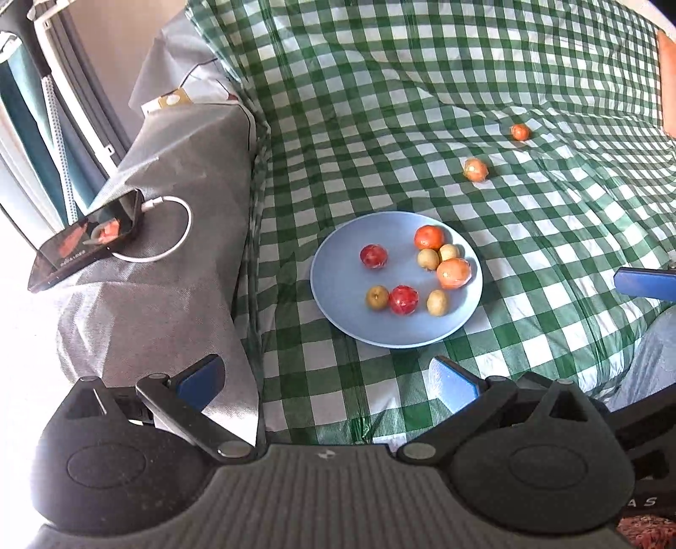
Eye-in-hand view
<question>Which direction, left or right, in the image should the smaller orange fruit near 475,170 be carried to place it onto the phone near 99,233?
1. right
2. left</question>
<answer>2.</answer>
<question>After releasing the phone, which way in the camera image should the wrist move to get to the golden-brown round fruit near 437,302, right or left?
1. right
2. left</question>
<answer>1.</answer>
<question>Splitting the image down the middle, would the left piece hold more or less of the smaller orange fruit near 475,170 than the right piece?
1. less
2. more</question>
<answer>1.</answer>
